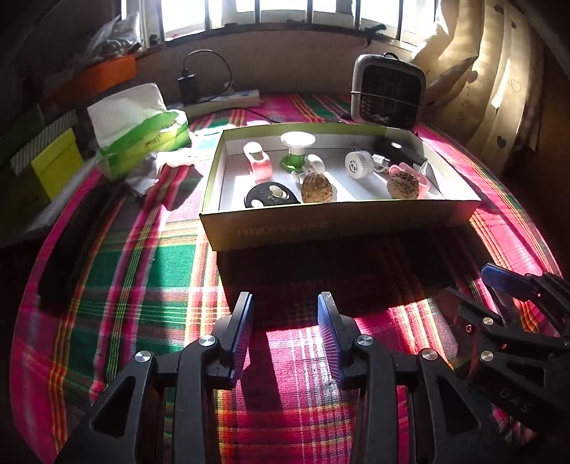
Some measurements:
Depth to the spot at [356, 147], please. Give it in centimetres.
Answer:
24.1 cm
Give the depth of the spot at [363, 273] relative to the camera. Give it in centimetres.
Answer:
14.2 cm
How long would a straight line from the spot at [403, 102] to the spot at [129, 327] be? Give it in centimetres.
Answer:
41.2 cm
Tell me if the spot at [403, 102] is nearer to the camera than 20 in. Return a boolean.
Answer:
true
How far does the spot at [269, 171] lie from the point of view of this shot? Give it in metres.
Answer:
0.199 m
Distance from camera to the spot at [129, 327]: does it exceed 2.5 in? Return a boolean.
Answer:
true
